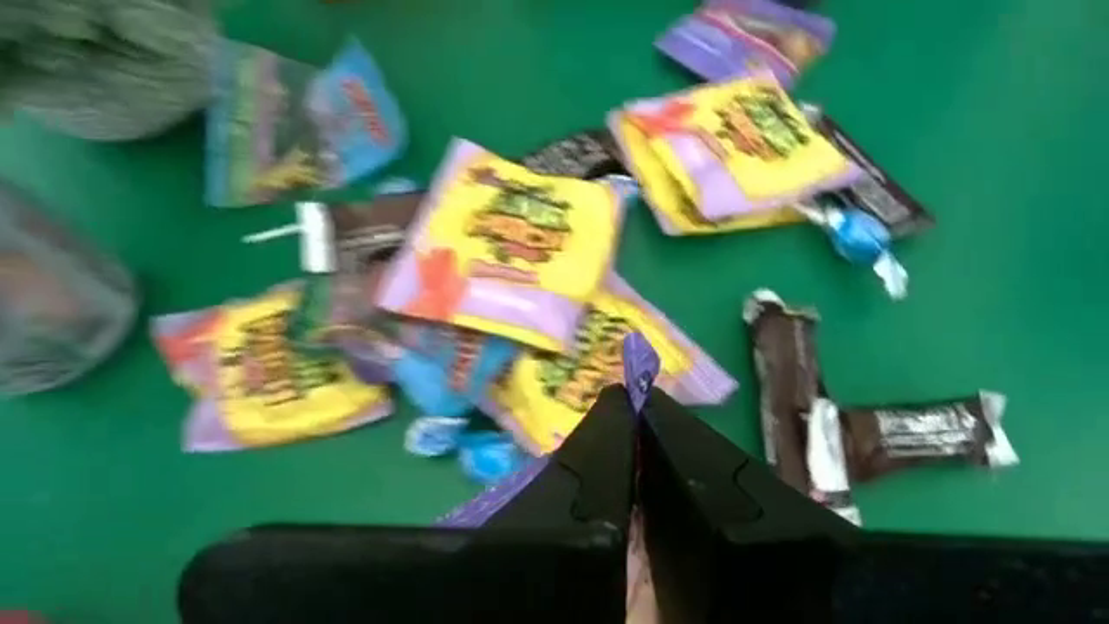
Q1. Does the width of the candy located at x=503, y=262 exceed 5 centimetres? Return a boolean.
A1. true

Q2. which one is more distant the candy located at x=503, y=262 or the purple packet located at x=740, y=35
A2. purple packet

